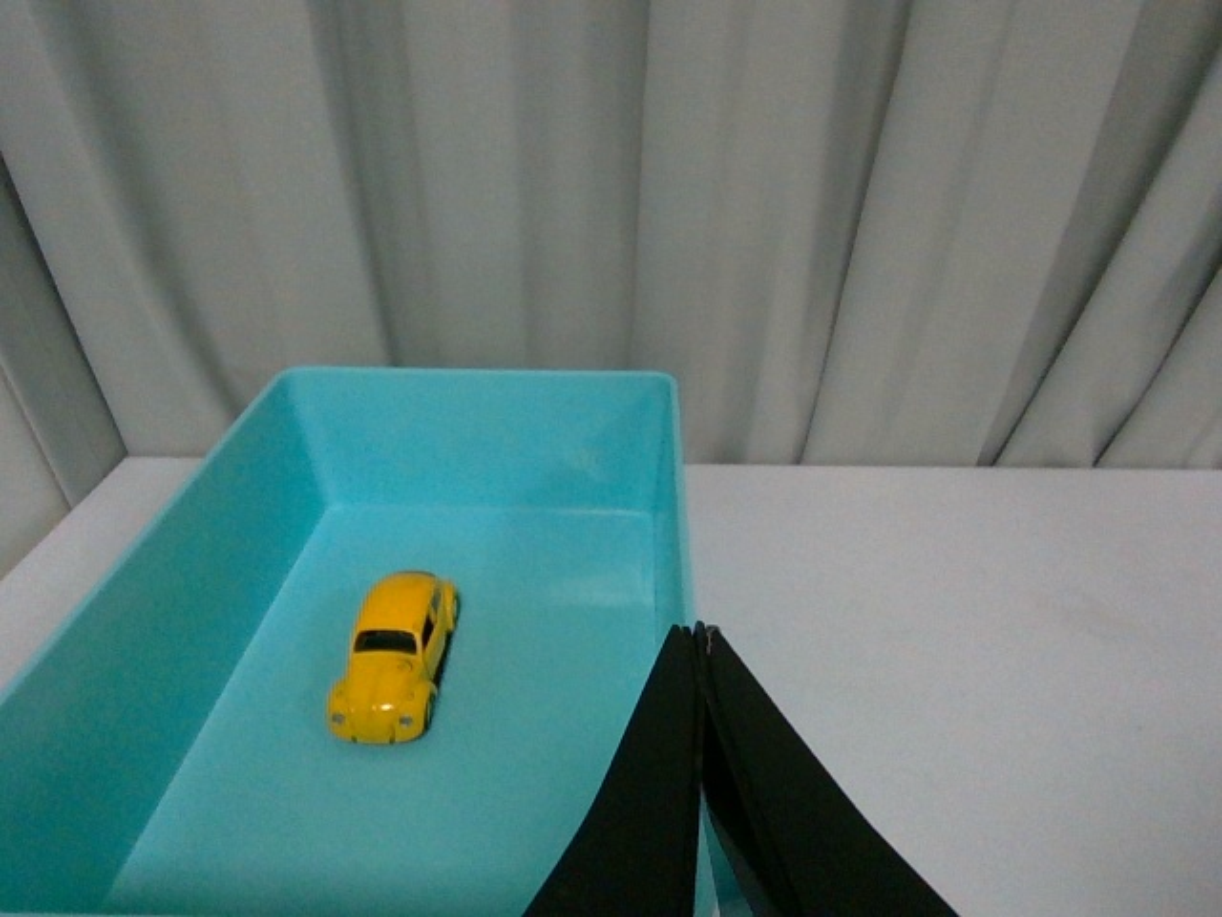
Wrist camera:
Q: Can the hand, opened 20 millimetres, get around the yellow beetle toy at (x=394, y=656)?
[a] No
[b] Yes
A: [a] No
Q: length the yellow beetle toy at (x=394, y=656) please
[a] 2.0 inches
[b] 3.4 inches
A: [b] 3.4 inches
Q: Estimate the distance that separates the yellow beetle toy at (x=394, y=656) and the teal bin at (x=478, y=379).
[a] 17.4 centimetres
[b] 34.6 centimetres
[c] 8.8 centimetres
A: [a] 17.4 centimetres
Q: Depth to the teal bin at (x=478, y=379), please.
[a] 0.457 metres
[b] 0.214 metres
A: [a] 0.457 metres
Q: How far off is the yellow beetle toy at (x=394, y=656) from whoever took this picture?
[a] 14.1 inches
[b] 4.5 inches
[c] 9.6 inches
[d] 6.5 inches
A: [a] 14.1 inches
